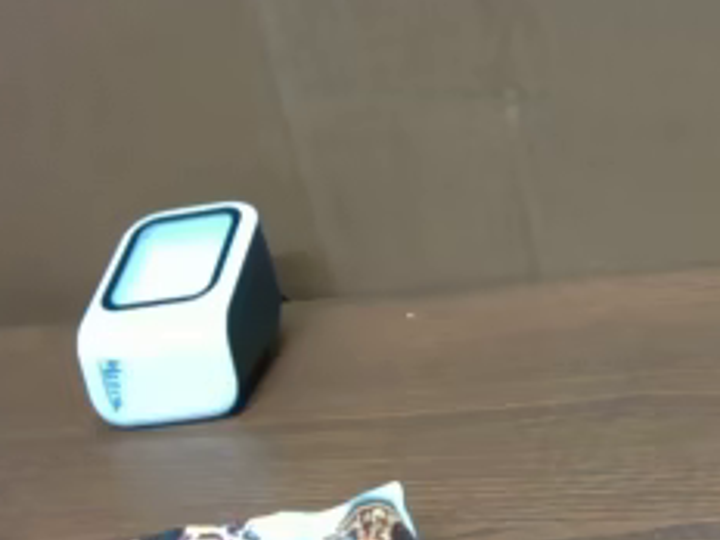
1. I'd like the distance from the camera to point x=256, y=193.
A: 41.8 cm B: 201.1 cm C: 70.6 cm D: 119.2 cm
C
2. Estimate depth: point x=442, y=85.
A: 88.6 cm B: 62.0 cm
B
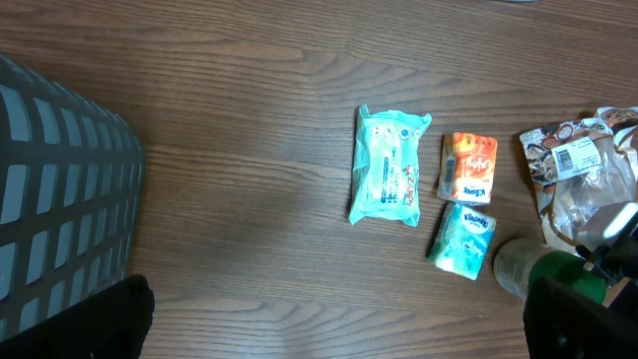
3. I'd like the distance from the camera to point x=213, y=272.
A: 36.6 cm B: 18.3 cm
A
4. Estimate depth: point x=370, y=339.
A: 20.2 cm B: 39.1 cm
B
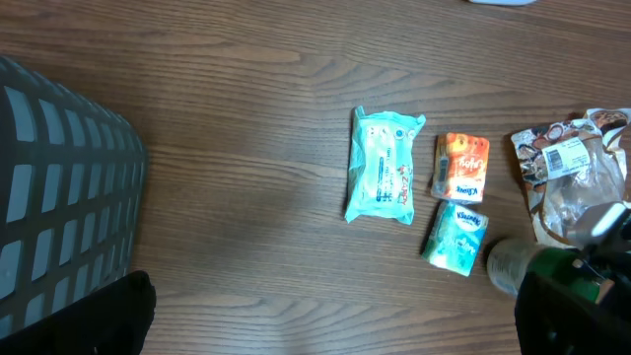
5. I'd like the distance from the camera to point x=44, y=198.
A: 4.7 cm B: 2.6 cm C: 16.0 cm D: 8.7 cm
C
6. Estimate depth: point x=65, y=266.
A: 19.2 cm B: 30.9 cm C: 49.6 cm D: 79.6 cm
A
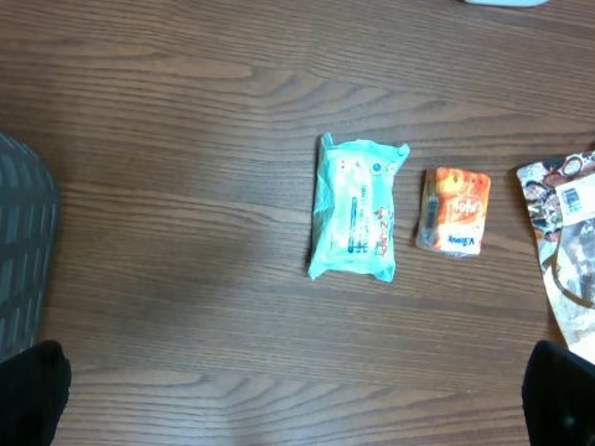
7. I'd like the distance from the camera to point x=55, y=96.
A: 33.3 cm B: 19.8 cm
A
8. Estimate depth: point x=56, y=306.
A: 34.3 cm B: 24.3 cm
A
